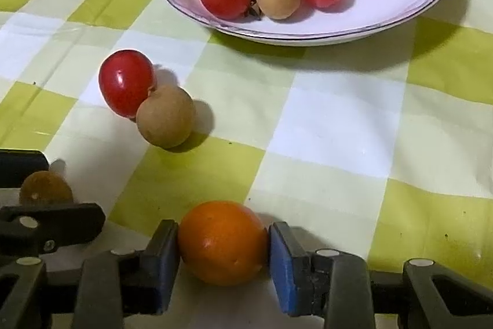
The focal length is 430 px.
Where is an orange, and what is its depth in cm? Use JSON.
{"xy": [222, 243], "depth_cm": 13.1}
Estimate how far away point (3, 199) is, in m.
0.206
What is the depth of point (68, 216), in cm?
16.5
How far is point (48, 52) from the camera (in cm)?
26.8
